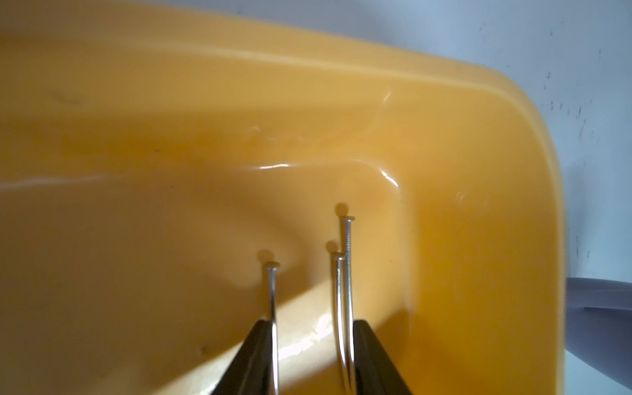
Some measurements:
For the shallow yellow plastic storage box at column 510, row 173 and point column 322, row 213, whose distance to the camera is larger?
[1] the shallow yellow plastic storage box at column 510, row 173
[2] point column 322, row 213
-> 2
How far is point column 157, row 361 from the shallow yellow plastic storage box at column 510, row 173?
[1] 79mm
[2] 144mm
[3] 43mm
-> 2
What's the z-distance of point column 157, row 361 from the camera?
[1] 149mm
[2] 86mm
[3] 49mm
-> 2
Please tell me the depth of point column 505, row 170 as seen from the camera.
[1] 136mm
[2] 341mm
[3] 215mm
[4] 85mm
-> 4
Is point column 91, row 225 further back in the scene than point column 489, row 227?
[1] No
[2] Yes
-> 1
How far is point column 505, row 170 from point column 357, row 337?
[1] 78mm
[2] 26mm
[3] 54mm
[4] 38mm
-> 1
